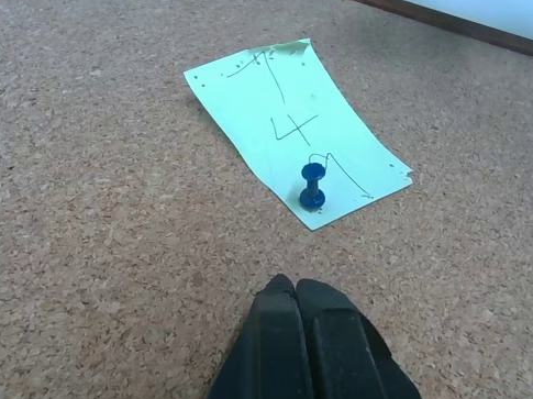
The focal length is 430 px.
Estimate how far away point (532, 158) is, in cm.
16.9
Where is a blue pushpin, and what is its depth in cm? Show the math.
Position in the image: (312, 199)
Edge pixels: (311, 210), (313, 163)
Size in the image = sqrt((313 - 311)^2 + (210 - 163)^2) = 47 px
Physical size: about 1.4 cm
Depth = focal length * physical size / size in the image = 430 * 1.4 / 47 = 12.8 cm
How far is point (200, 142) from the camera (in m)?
0.146
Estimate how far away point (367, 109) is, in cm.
17.5
